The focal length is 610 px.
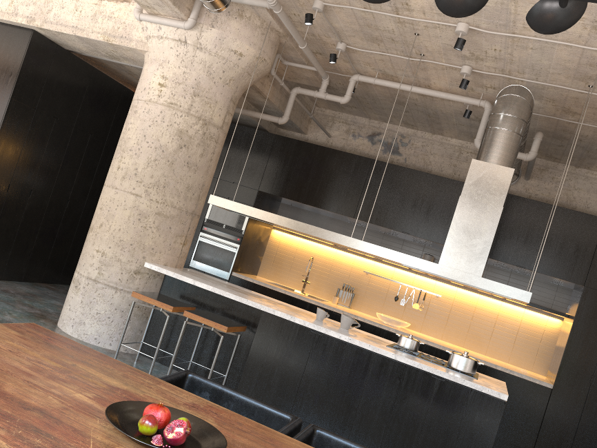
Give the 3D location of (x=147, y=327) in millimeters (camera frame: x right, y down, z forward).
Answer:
(-1486, 1019, 5952)

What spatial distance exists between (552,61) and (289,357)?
3490 mm

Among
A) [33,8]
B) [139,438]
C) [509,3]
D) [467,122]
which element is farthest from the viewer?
[467,122]

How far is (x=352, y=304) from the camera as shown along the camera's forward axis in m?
9.14

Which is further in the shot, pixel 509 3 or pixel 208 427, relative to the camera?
pixel 509 3

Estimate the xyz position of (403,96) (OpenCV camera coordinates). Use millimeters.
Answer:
(1331, -1613, 7811)

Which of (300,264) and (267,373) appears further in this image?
(300,264)

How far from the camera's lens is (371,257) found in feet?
30.0

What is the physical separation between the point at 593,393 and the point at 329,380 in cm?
369

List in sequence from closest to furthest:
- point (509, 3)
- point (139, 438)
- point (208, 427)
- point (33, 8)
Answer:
point (139, 438), point (208, 427), point (509, 3), point (33, 8)

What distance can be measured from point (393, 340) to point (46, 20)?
18.5 feet

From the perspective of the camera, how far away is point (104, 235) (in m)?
6.13

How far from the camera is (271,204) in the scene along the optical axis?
934cm

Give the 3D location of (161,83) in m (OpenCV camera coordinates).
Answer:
(-1.39, -1.43, 6.17)

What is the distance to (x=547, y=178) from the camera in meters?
8.60

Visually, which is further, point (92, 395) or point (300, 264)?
point (300, 264)

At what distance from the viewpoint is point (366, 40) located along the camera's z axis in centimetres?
631

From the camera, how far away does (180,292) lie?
6.21m

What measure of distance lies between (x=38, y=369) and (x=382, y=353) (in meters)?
3.36

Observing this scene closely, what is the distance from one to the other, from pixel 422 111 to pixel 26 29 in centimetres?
501

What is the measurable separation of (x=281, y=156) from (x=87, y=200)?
9.44 feet

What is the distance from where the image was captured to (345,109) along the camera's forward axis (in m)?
9.35

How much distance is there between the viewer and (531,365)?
8315 millimetres
